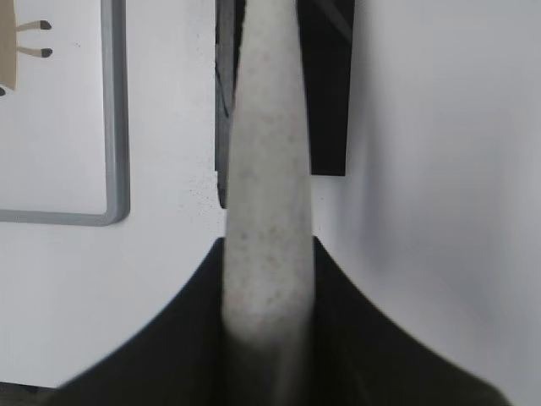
* **left or right the stand at (330, 94):** right
* **fingertip distance (the knife handle at (266, 212)) (meters):** 0.041
* **EE vertical move in image to aim at the stand at (330, 94):** up
